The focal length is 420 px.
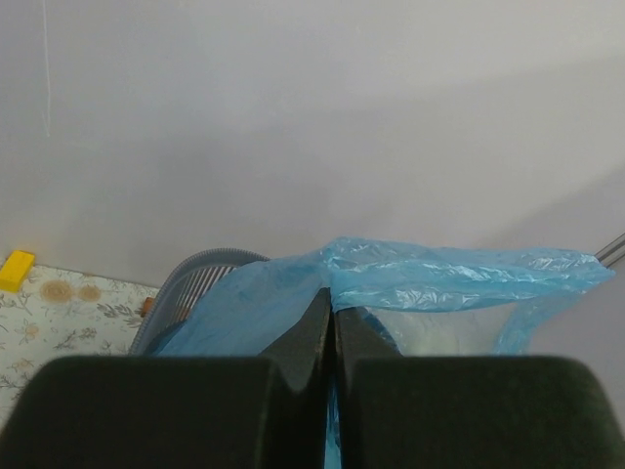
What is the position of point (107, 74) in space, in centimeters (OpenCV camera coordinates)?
(-20.5, -16.1, 43.6)

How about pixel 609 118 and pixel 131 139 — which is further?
pixel 609 118

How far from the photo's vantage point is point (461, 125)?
544 mm

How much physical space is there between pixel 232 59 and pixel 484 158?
0.37 m

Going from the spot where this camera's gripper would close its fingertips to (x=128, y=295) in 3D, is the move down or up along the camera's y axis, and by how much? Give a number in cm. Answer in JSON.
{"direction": "down", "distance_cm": 7.3}

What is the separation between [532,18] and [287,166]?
0.33 m

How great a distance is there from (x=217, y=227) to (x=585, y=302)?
2.520 feet

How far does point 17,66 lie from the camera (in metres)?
0.42

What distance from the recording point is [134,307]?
0.65m

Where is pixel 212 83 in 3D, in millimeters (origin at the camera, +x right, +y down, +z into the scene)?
(-106, -161, 456)

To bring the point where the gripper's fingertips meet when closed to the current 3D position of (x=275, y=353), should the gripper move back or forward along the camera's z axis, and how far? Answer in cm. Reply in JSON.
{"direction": "back", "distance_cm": 6.2}

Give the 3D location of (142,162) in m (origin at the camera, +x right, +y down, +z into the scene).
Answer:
(-0.203, -0.086, 0.516)

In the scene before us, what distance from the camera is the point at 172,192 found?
21.95 inches

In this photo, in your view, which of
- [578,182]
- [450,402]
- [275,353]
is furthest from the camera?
[578,182]

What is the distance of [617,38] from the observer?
48.3 cm

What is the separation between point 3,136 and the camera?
469 millimetres

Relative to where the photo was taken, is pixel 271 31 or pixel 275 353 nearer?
pixel 275 353

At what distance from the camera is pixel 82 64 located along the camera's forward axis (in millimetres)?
425

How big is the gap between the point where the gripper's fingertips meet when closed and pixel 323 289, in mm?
7

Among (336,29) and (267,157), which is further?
(267,157)

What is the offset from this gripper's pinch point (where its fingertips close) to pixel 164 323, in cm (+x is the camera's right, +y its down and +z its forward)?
(-11.9, 4.7, 17.4)

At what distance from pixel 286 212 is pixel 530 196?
0.40 m

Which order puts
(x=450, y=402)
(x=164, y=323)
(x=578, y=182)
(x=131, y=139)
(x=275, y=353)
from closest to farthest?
1. (x=450, y=402)
2. (x=275, y=353)
3. (x=164, y=323)
4. (x=131, y=139)
5. (x=578, y=182)

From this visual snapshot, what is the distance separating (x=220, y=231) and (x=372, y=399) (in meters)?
0.60

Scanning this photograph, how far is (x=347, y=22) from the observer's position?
16.88 inches

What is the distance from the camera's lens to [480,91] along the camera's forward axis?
20.06 inches

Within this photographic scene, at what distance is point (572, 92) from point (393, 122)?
246 millimetres
